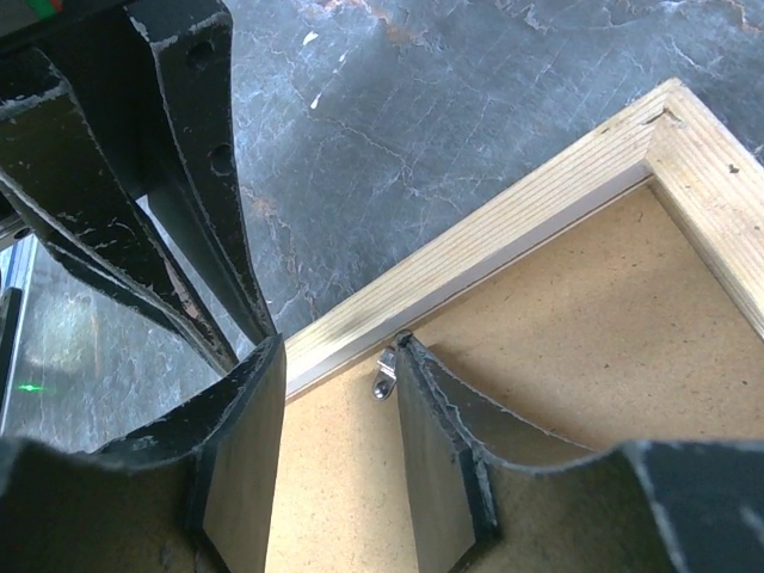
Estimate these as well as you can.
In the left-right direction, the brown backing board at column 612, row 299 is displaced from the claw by 0.06 metres to the right.
